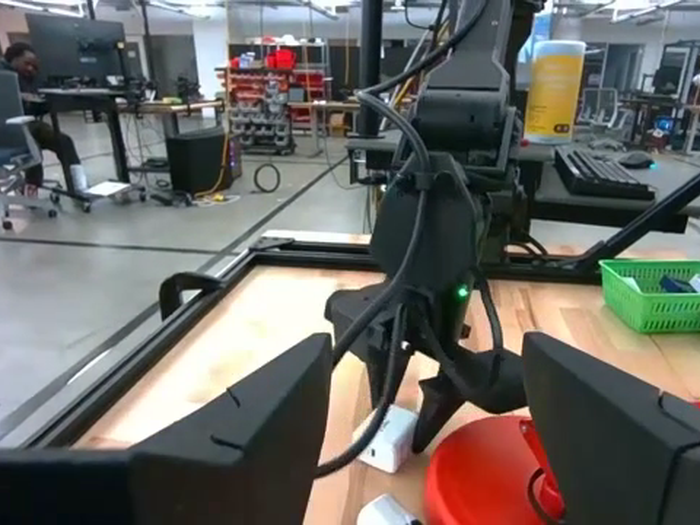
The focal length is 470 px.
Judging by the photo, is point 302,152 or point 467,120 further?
point 302,152

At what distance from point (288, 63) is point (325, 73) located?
39.5cm

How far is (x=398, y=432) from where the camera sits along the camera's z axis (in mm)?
356

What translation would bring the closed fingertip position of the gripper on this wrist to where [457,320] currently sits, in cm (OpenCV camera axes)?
(5.3, 1.8, 20.1)

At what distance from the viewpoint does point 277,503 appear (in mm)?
70

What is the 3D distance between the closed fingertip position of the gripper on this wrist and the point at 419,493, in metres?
0.267

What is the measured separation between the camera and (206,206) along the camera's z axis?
13.240ft

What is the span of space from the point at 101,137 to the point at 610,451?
555.3 centimetres

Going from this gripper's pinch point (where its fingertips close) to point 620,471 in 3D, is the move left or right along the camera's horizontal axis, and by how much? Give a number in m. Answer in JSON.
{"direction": "right", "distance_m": 0.021}

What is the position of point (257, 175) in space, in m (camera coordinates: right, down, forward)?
(-0.916, -0.869, 4.835)

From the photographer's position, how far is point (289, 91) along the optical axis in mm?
4972

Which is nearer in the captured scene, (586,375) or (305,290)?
(586,375)

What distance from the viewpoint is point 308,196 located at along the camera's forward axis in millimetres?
4235

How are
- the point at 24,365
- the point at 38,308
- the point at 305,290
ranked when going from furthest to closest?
the point at 38,308 > the point at 24,365 > the point at 305,290

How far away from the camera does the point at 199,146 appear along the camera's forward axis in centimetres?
407.6

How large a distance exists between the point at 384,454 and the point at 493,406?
0.342 feet

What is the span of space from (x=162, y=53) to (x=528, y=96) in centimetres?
444.6

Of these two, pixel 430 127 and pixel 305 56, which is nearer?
pixel 430 127

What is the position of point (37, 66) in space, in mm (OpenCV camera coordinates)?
(-2225, -1402, 3550)

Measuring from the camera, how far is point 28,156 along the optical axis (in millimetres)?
3564

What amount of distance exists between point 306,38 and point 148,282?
126.72 inches

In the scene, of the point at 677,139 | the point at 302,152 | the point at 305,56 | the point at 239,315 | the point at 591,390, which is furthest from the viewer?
the point at 302,152

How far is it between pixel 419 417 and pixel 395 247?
15.7 cm

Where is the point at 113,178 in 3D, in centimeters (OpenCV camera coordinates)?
(-201.5, -71.7, 420.1)

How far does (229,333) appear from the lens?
55.1cm

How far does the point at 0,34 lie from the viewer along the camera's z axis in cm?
435.7

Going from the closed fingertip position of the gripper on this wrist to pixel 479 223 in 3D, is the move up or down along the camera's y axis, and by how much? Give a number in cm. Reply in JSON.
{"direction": "up", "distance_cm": 4.2}
